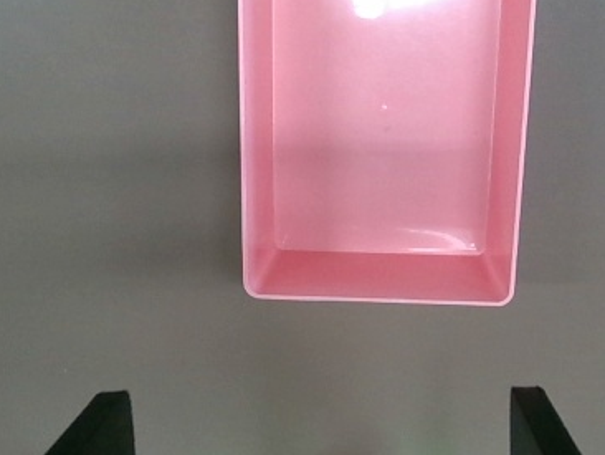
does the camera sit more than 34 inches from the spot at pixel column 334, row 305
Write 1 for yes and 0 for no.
0

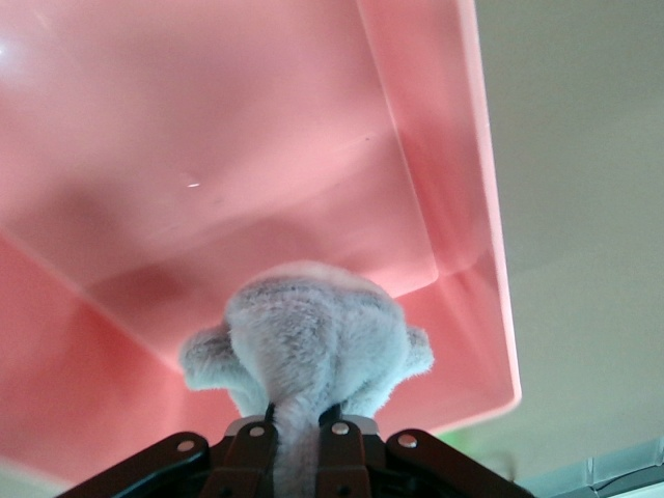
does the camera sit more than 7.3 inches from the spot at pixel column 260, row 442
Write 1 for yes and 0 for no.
0

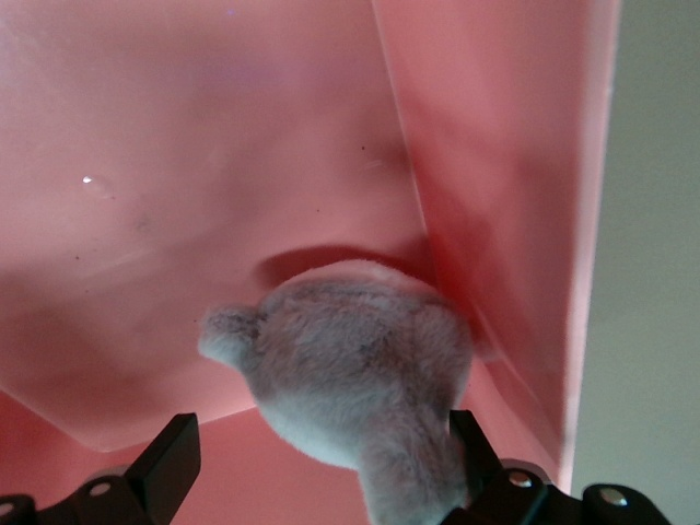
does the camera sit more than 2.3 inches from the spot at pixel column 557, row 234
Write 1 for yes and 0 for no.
1

